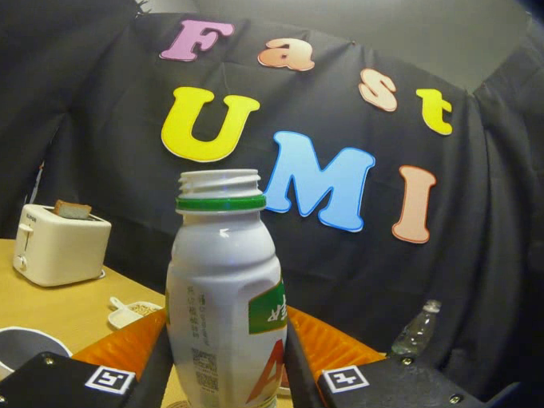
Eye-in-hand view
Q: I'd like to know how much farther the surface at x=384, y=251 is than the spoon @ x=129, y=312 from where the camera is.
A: 12.1 inches.
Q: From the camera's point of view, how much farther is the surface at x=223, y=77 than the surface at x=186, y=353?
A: 25.3 inches.
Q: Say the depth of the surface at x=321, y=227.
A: 26.3 inches.
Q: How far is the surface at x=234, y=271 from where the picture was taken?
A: 3.4 inches.
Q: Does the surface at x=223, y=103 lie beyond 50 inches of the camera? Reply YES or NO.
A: NO.
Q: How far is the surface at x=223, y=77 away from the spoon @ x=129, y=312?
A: 30.5 inches.
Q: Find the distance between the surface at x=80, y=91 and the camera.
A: 27.2 inches.
